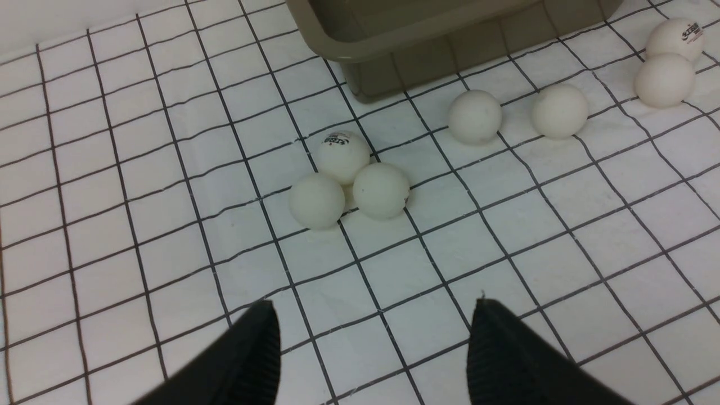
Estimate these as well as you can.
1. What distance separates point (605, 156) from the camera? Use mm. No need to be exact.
383 mm
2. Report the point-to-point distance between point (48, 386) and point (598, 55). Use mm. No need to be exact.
479 mm
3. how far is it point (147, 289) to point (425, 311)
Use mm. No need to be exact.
191 mm
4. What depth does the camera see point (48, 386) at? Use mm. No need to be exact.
324 mm
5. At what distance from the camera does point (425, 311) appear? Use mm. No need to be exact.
333 mm
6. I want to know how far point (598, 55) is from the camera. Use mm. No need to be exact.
431 mm
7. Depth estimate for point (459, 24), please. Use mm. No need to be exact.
335 mm
